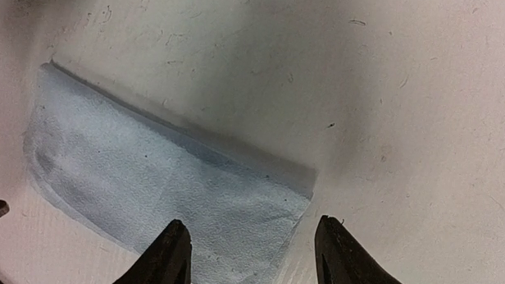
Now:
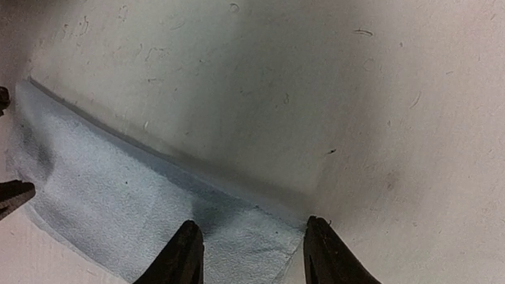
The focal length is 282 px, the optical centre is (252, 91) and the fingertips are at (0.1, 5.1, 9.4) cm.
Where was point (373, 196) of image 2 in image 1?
[368, 167]
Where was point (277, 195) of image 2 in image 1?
[284, 165]
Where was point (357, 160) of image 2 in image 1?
[353, 133]
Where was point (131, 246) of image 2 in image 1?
[147, 218]
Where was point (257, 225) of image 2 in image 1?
[267, 194]
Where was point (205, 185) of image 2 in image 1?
[220, 156]
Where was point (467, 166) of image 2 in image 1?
[454, 143]
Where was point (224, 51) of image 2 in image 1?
[236, 37]
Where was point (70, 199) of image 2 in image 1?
[89, 175]
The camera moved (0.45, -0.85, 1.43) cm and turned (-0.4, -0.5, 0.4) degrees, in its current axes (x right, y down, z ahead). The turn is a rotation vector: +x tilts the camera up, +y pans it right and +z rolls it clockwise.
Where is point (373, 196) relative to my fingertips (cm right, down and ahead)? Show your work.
Same point in image 1: (368, 167)
Lens distortion: too large to triangulate
Estimated depth ≈ 9.4 cm
Right of the camera ≈ 4.5 cm
Down from the camera ≈ 3.9 cm
Offset = (right, down, depth) − fingertips = (4.5, 3.9, 9.4) − (0.1, 5.1, 9.4) = (4.4, -1.2, 0.0) cm
Between the fingers? maybe
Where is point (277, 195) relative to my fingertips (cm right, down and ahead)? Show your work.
Same point in image 1: (284, 165)
Lens distortion: too large to triangulate
Estimated depth ≈ 9.7 cm
Right of the camera ≈ 0.9 cm
Down from the camera ≈ 3.8 cm
Offset = (right, down, depth) − fingertips = (0.9, 3.8, 9.7) − (0.1, 5.1, 9.4) = (0.8, -1.3, 0.3) cm
Between the fingers? maybe
